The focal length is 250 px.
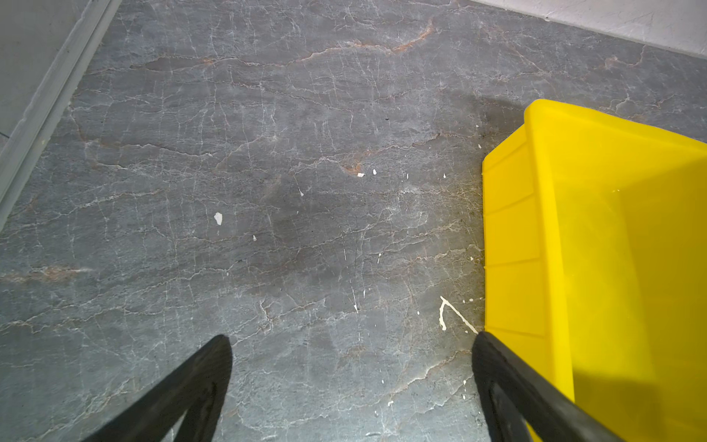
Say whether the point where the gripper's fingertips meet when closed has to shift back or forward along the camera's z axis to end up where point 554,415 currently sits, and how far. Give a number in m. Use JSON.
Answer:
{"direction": "back", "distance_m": 0.035}

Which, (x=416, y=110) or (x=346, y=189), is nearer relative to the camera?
(x=346, y=189)

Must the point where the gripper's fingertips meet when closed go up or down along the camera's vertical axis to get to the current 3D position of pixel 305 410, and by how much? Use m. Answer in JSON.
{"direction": "down", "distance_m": 0.083}

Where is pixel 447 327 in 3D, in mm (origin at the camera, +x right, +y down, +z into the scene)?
(80, 90, 209)

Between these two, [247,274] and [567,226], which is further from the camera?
[567,226]

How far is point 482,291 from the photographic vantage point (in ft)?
0.73

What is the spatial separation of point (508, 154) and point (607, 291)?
16.1 centimetres

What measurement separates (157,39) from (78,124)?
107mm

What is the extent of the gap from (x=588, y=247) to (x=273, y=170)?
316mm

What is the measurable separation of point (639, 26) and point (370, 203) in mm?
500

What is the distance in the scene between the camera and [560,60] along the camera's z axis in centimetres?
32.8

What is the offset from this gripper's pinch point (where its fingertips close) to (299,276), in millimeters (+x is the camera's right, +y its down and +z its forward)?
(-43, -2, 110)

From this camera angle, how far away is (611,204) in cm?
26.6

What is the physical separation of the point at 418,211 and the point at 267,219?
0.14 meters

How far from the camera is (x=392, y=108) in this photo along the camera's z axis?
10.42 inches

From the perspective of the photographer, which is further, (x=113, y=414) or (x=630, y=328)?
(x=630, y=328)

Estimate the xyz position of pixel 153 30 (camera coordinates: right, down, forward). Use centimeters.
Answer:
(-20.4, -17.4, 25.2)

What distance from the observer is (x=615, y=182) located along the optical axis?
26.1 cm

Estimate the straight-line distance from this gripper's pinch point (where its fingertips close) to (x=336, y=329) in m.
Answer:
0.11

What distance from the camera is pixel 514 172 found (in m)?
0.20

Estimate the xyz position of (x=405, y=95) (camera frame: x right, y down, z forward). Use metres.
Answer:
(0.058, -0.121, 0.273)

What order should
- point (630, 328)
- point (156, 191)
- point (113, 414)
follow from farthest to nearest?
point (630, 328), point (156, 191), point (113, 414)

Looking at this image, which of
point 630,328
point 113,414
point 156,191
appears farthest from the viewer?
point 630,328

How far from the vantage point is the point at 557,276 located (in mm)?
154

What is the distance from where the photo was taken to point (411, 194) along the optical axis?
0.784 feet

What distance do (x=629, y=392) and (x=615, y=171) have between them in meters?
0.19

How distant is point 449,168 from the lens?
0.830 ft
